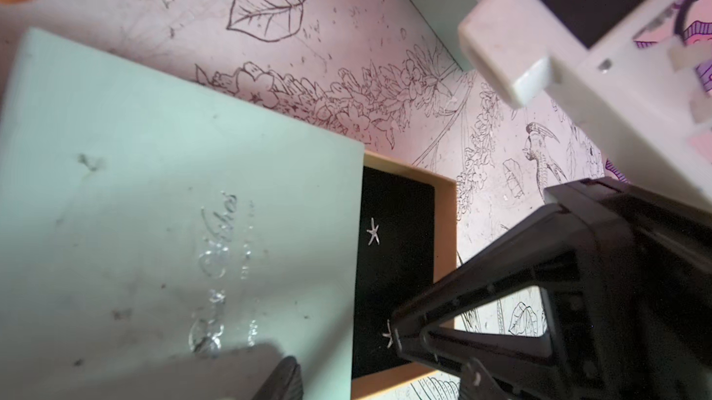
Input: How distant is the pale green sleeve located at <158, 234> from the gripper fingertips, in centimetres?
Output: Roughly 6.9cm.
